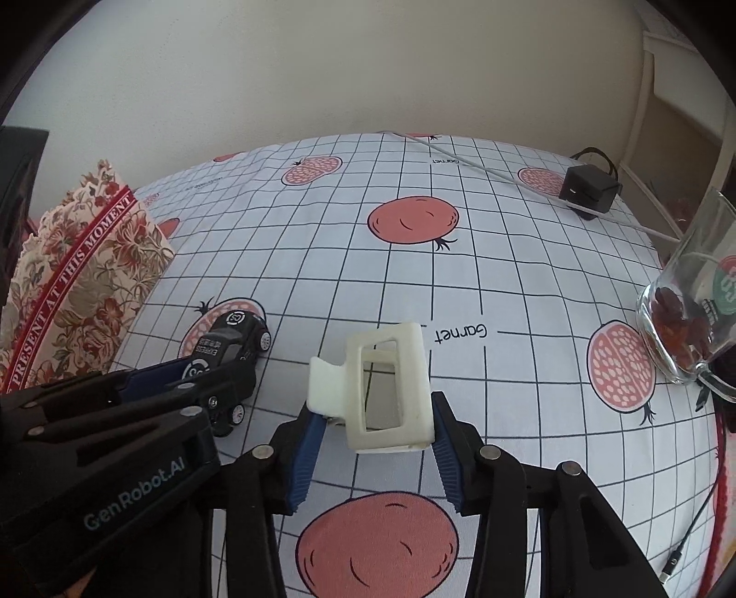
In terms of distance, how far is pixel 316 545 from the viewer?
0.10 m

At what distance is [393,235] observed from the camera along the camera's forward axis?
198mm

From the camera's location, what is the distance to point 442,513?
10.2cm

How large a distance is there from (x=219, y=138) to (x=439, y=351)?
53.7 centimetres

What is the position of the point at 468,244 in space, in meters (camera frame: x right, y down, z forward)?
(0.068, -0.058, 0.188)

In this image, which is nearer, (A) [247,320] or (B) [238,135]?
(A) [247,320]

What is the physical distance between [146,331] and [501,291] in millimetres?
264

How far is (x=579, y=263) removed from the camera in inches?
6.77

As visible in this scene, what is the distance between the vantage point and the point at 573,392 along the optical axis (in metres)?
0.12

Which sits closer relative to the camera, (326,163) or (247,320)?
(247,320)

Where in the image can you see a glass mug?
[686,322]

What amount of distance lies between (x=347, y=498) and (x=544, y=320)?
0.15m

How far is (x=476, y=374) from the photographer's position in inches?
5.39

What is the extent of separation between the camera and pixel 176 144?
0.39 metres

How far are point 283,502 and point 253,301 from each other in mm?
143

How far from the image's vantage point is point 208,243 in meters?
0.22

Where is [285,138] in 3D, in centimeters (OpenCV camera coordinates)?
(-14.8, -31.6, 38.8)

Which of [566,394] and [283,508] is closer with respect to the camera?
[283,508]
